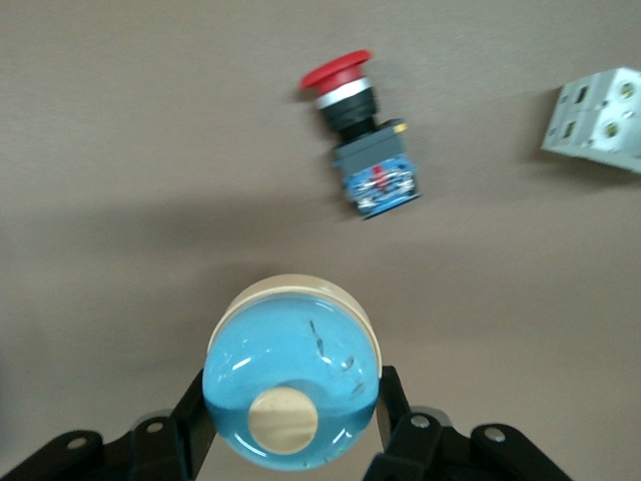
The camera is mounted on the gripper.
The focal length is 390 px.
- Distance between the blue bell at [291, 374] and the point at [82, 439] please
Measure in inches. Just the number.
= 2.3
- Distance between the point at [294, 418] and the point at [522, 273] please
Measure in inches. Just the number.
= 7.3
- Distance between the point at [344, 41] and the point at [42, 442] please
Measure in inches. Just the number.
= 12.5
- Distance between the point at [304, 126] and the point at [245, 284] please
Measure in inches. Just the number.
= 3.9
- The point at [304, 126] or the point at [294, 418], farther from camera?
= point at [304, 126]
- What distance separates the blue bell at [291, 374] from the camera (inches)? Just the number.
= 4.5
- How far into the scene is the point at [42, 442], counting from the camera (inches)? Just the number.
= 10.2
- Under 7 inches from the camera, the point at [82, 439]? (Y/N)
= Y
